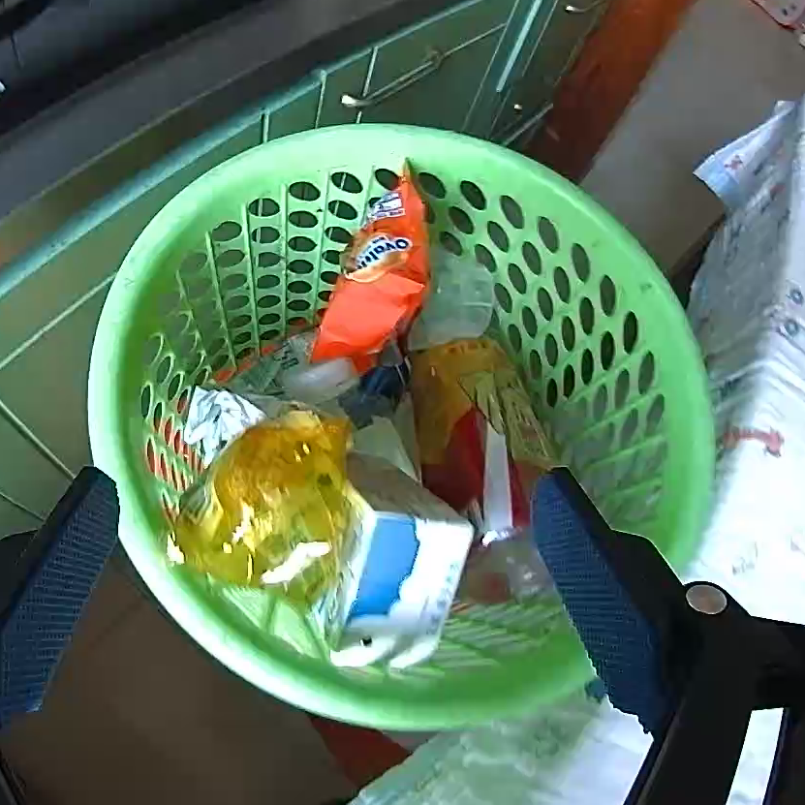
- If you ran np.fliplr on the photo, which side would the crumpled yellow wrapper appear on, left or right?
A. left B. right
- B
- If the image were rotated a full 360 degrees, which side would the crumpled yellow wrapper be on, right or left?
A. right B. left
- B
